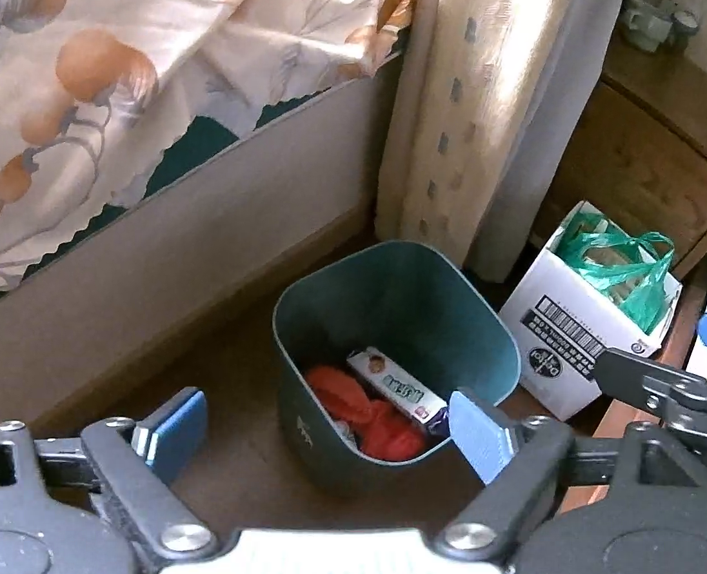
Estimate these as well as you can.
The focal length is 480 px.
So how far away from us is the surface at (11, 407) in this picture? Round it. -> Roughly 45 centimetres.
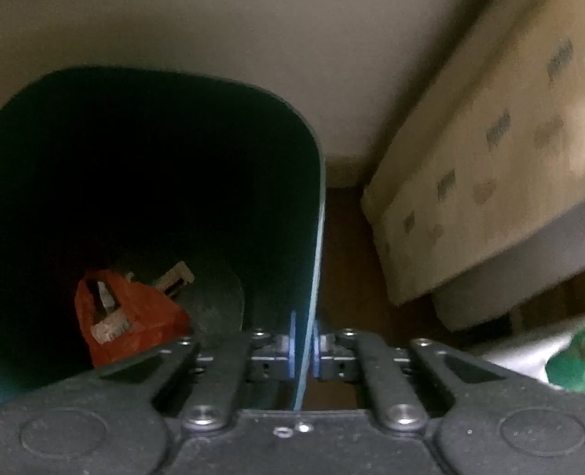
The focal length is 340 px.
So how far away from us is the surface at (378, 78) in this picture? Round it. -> Roughly 34 centimetres.
